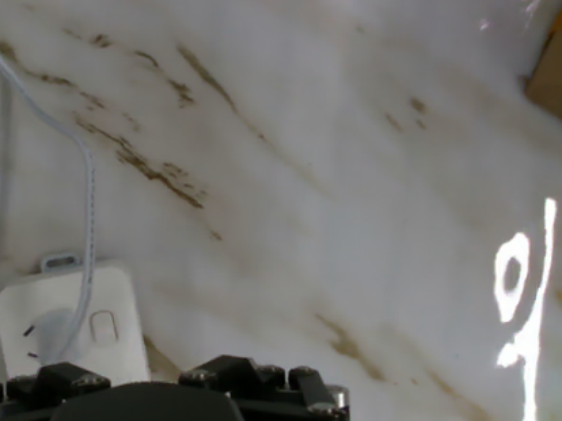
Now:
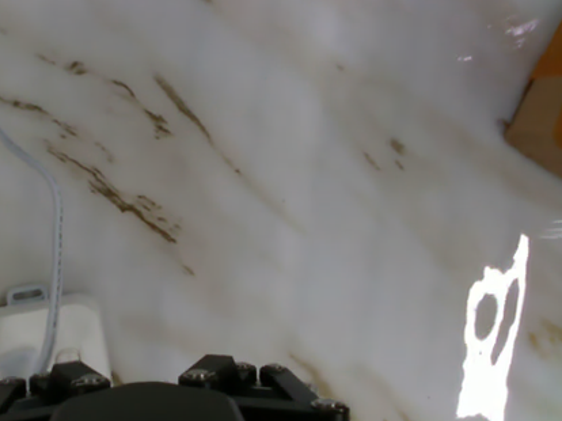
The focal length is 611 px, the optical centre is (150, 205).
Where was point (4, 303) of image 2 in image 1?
[39, 270]
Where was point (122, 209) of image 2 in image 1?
[150, 177]
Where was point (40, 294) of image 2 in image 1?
[73, 260]
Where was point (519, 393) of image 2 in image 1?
[550, 349]
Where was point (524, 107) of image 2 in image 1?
[544, 64]
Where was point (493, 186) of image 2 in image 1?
[515, 144]
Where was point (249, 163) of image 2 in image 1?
[272, 128]
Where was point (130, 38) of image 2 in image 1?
[153, 10]
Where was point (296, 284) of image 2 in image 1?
[322, 246]
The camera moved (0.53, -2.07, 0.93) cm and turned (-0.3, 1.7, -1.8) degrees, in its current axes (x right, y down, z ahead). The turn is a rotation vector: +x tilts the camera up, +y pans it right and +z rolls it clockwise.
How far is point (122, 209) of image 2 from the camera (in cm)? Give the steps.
Match in image 1: (150, 177)
Lens distortion: small
Without the rotation = (150, 177) rotated by (0.3, -1.7, 1.8) degrees = (133, 174)
Parallax in y = 174 - 209 = -35 px
Pixels from centre = 174 - 205 = -31 px
Depth = (focal length * move down - pixels from centre * move ahead) / parallax = (611 * (-2.07) - (-31) * 0.93) / (-35) = (-1264.77 - (-28.83)) / (-35) = -1235.94 / (-35) = 35.3 cm
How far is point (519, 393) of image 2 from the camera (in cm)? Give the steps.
Match in image 1: (550, 349)
Lens distortion: small
Without the rotation = (550, 349) rotated by (0.3, -1.7, 1.8) degrees = (520, 355)
Parallax in y = 355 - 393 = -38 px
Pixels from centre = 355 - 205 = 150 px
Depth = (focal length * move down - pixels from centre * move ahead) / parallax = (611 * (-2.07) - 150 * 0.93) / (-38) = (-1264.77 - 139.5) / (-38) = -1404.27 / (-38) = 37.0 cm
